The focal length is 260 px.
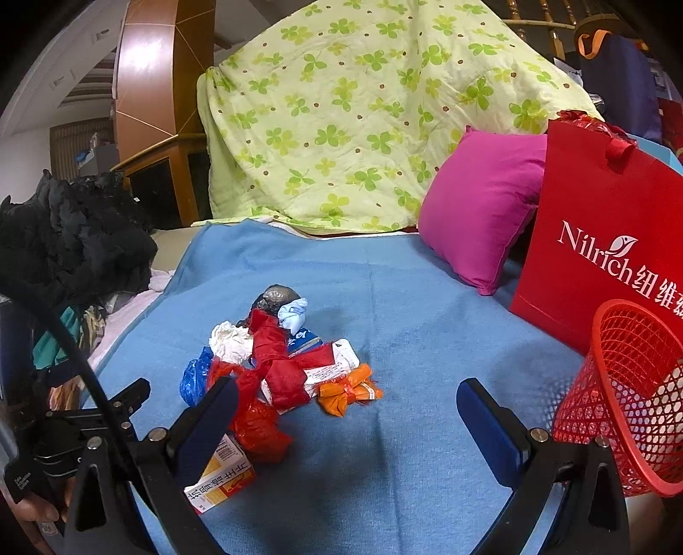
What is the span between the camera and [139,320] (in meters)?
0.446

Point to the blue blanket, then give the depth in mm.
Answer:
(406, 299), 441 mm

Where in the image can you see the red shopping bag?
(598, 222)

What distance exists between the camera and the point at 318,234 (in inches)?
32.46

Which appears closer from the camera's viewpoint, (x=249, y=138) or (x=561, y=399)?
(x=561, y=399)

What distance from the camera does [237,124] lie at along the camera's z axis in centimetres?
79.7

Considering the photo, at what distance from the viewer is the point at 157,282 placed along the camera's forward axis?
23.71 inches

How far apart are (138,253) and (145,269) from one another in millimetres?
72

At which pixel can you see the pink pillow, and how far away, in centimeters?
(478, 209), 42.1 centimeters

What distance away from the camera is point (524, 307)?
36.1 cm

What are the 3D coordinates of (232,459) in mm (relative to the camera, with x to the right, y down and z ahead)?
(-98, 137, 181)

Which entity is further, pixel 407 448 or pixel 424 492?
pixel 407 448

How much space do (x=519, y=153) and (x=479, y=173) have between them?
0.101m

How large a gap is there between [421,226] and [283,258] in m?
0.373

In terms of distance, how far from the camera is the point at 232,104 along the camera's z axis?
0.767 metres

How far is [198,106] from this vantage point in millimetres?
750

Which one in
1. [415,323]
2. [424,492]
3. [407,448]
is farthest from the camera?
[415,323]

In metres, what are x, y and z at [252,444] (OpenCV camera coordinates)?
(-0.084, 0.129, 0.199)

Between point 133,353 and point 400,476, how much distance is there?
0.478m

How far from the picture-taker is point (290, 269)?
588 mm
